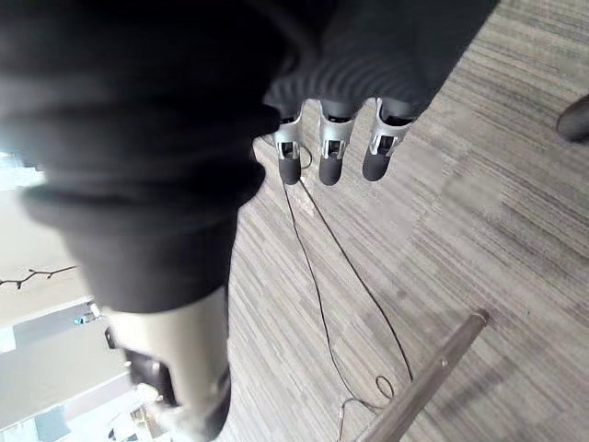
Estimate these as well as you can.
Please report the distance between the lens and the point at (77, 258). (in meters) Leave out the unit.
0.060
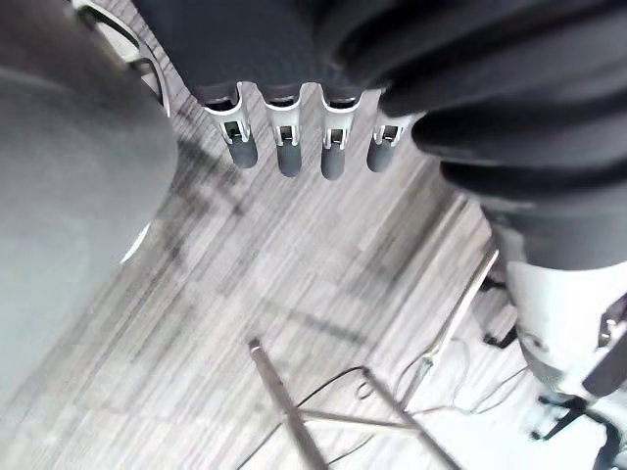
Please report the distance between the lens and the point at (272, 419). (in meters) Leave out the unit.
0.801
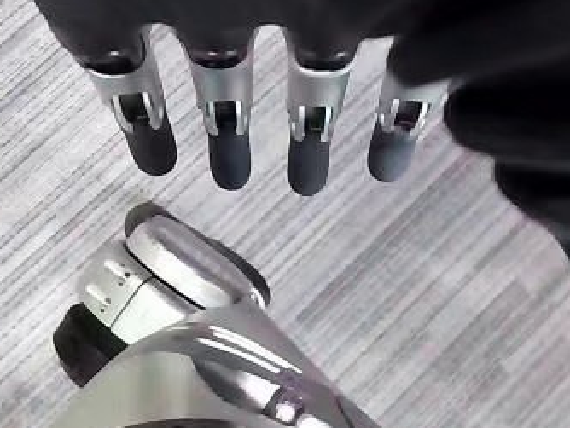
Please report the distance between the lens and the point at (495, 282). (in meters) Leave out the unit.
0.671
